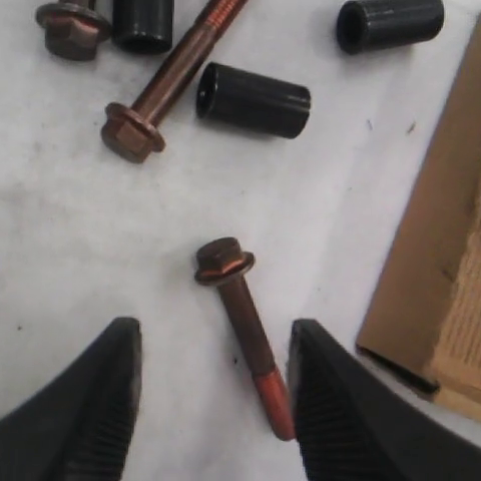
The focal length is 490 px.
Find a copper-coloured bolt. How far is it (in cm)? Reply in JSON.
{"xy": [74, 29], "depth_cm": 13.3}
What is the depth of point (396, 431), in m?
0.07
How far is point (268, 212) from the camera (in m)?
0.17
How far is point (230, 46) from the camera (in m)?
0.16
